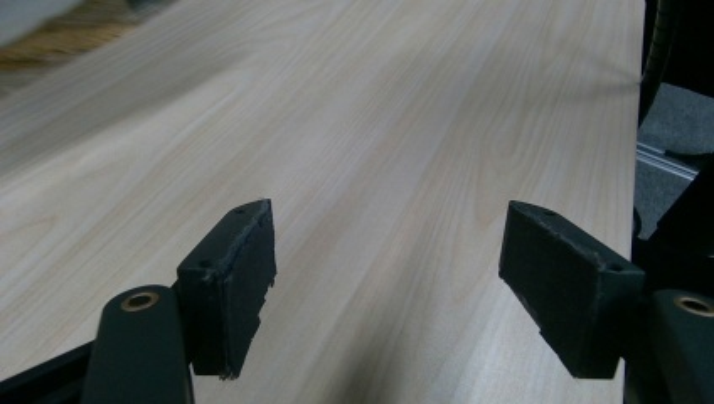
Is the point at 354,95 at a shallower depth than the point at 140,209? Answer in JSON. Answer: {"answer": false}
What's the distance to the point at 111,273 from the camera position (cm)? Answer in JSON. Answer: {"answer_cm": 14.7}
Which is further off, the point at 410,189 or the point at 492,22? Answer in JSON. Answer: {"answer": "point at 492,22"}
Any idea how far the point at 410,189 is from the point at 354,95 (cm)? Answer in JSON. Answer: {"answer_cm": 7.7}
